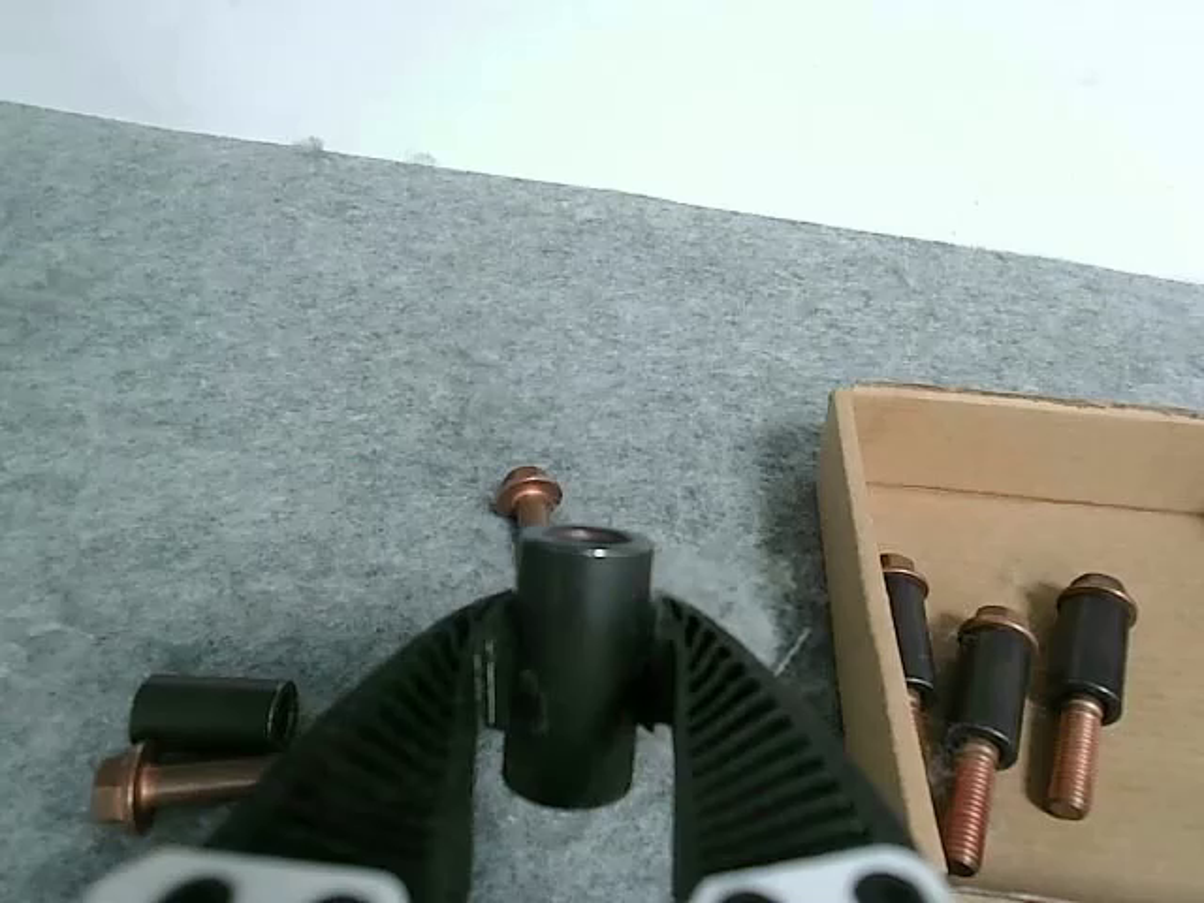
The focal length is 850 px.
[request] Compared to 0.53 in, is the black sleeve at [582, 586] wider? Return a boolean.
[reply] true
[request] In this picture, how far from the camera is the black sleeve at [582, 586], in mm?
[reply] 116 mm
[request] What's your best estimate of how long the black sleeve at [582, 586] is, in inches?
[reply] 1.6 in
